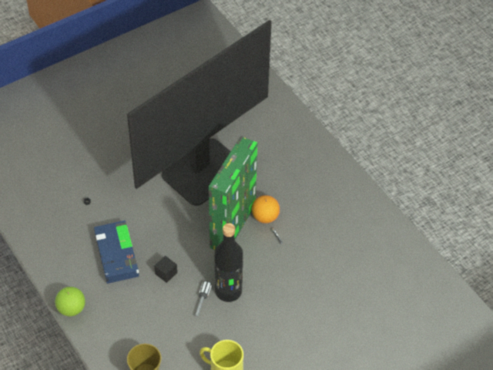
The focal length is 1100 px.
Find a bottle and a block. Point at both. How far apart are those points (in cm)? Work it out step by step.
Bottle: pixel (228, 267), depth ≈ 290.5 cm
Block: pixel (166, 269), depth ≈ 305.4 cm
Difference across the image ≈ 17.6 cm
Depth difference = 305.4 - 290.5 = 14.9 cm
Total distance = √(difference across the image² + depth difference²) = √(17.6² + 14.9²) = 23.1 cm
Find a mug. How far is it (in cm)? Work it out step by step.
Location: (224, 355)
Opposite edges: (200, 354), (243, 354)
Span in the image = 243 - 200 = 43 px
True span ≈ 11.3 cm
Distance from the camera = focal length · true span / span in the image = 1100 · 11.3 / 43 = 289.1 cm
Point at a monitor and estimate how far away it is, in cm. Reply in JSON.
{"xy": [199, 116], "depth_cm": 309.1}
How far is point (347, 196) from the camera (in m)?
3.274
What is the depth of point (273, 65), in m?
4.551
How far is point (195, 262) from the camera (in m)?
3.123
